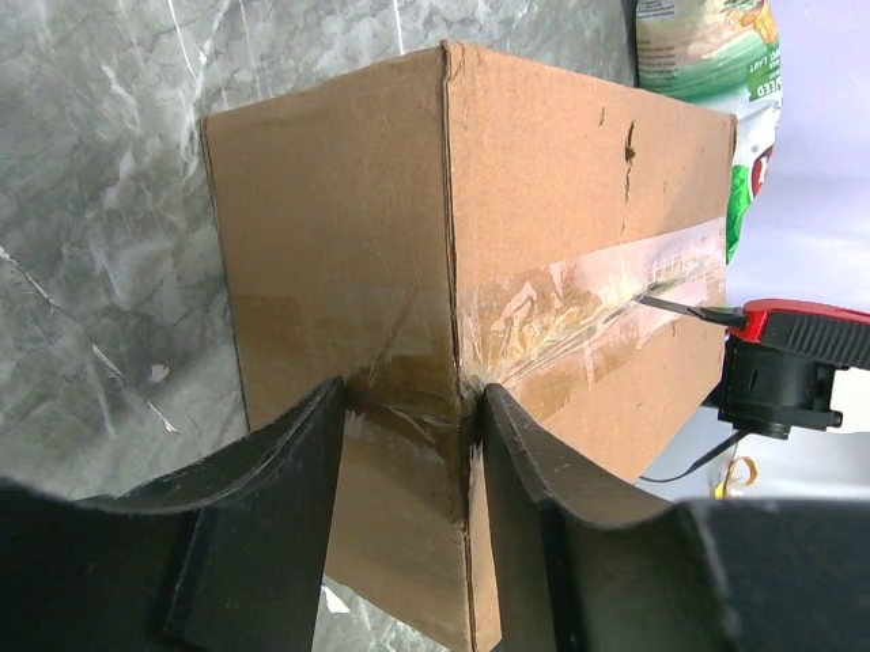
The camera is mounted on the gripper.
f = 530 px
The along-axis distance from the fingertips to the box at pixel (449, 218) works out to 1.3 cm.
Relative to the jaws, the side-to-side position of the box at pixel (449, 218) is 0.9 cm right.
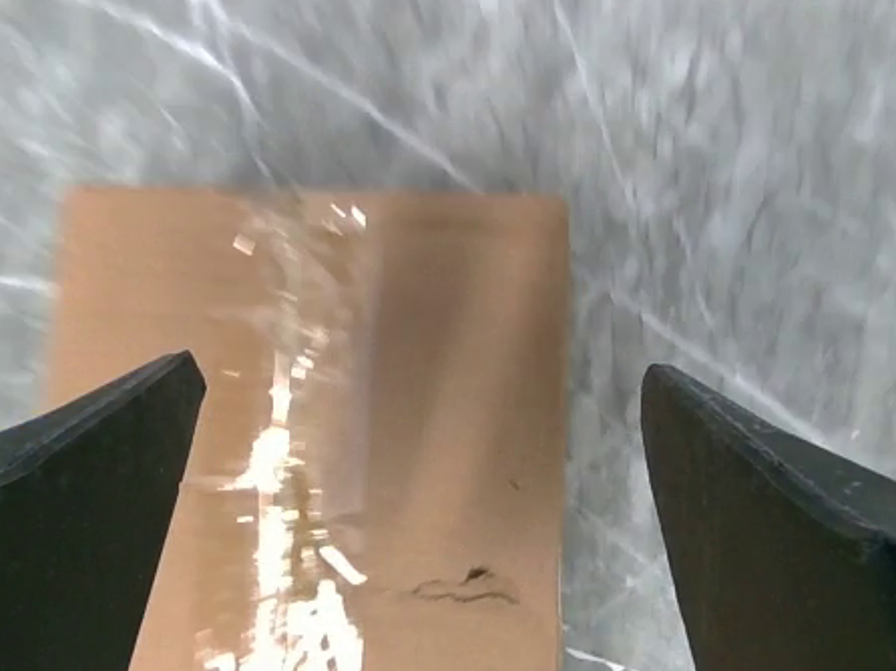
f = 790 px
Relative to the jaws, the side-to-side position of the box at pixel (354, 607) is 2.0 cm left.
